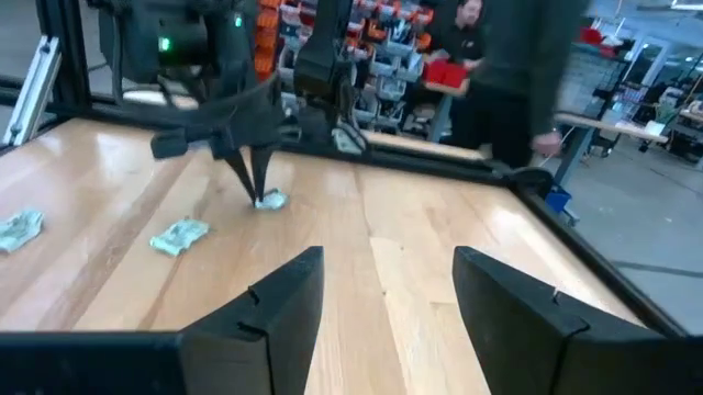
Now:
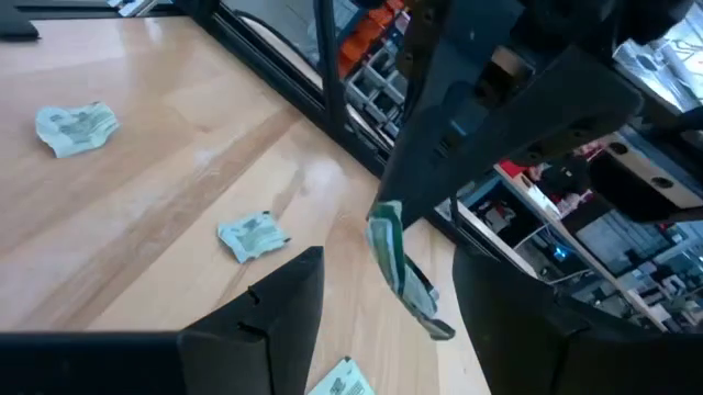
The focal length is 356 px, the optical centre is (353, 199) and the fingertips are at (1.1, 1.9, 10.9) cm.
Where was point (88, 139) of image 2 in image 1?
[26, 233]
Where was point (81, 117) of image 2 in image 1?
[15, 222]
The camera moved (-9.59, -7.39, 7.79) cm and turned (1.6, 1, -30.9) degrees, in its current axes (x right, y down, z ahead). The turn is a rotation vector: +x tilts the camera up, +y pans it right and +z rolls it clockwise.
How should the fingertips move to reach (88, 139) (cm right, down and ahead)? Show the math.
Match in image 1: (26, 233)
Lens distortion: small
With the camera's turn undone = (26, 233) rotated by (-1.6, -1, 30.9) degrees = (43, 66)
Disparity in y = 66 - 139 = -73 px
Pixels from centre = 66 - 199 = -133 px
Depth = (focal length * move down - pixels from centre * move ahead) / disparity = (356 * (-7.39) - (-133) * 7.79) / (-73) = (-2630.84 - (-1036.07)) / (-73) = -1594.77 / (-73) = 21.8 cm
Right of the camera: about -16.5 cm
Down from the camera: about -3.7 cm
Offset = (right, down, depth) - fingertips = (-16.5, -3.7, 21.8) - (1.1, 1.9, 10.9) = (-17.6, -5.6, 10.9) cm
Between the fingers? no
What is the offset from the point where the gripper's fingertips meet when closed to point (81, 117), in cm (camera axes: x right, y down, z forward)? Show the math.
Match in image 1: (15, 222)
Lens distortion: small
With the camera's turn undone = (15, 222) rotated by (-1.6, -1, 30.9) degrees = (39, 51)
Disparity in y = 51 - 117 = -66 px
Pixels from centre = 51 - 199 = -148 px
Depth = (focal length * move down - pixels from centre * move ahead) / disparity = (356 * (-7.39) - (-148) * 7.79) / (-66) = (-2630.84 - (-1152.92)) / (-66) = -1477.92 / (-66) = 22.4 cm
Right of the camera: about -17.3 cm
Down from the camera: about -5.2 cm
Offset = (right, down, depth) - fingertips = (-17.3, -5.2, 22.4) - (1.1, 1.9, 10.9) = (-18.4, -7.1, 11.5) cm
Between the fingers? no
